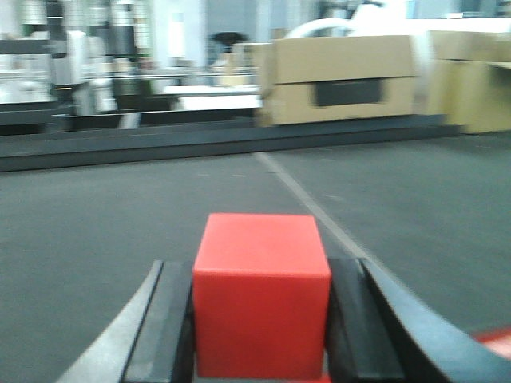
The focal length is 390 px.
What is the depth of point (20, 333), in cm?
47.2
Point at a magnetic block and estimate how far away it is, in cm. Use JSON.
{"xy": [261, 271], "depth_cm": 9.5}
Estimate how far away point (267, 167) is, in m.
1.048
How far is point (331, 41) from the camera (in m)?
1.186
